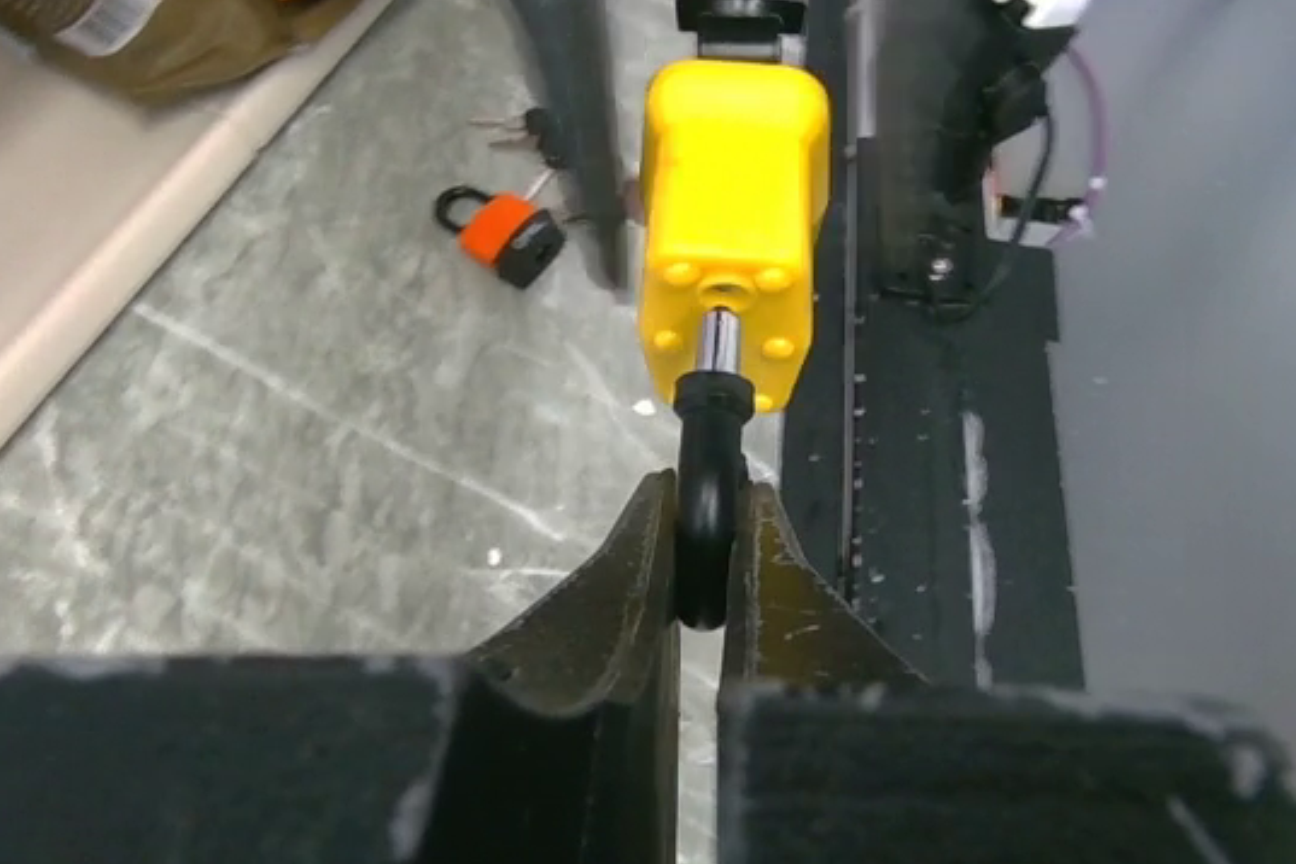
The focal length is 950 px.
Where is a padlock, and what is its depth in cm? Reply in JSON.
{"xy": [510, 237], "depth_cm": 49.9}
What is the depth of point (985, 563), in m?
0.479
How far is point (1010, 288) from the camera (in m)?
0.561
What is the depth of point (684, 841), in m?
0.057
